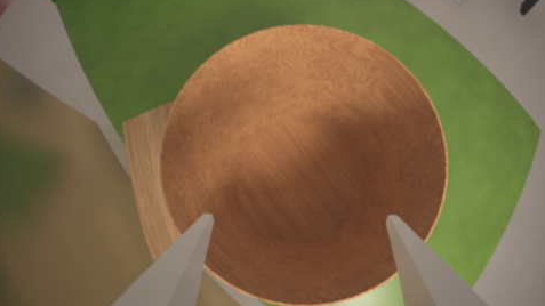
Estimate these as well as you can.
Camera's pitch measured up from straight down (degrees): 14 deg
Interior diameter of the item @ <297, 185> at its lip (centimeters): 25 cm
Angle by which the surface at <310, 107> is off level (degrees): 79 deg
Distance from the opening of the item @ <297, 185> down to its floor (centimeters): 21 cm
